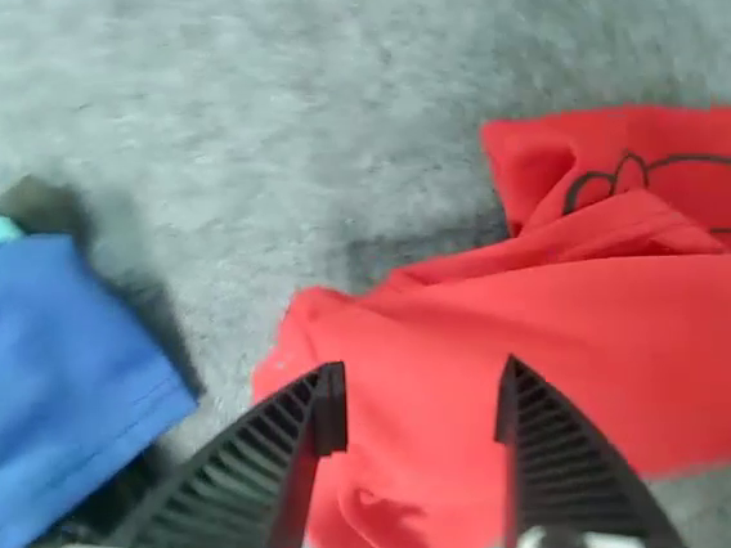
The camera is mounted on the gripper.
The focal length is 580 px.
Estimate depth: the spot at (x=260, y=413).

11.1 centimetres.

what is distance of the blue shirt at (x=59, y=369) to the camera

22.0 centimetres.

How far from the blue shirt at (x=59, y=369) is the spot at (x=260, y=413)?

14.5 centimetres.

Under 10 centimetres from the camera, the spot at (x=218, y=137)? Write 1 for yes and 0 for no.

0

Would you say the spot at (x=9, y=221) sits under 30 centimetres away from the camera? Write 1 for yes and 0 for no.

1

How far apart are the spot at (x=218, y=137) and the spot at (x=110, y=458) in real space, point to point?

13.3 centimetres.

How distant is the spot at (x=9, y=221) from the spot at (x=416, y=165)?

16.0 centimetres.

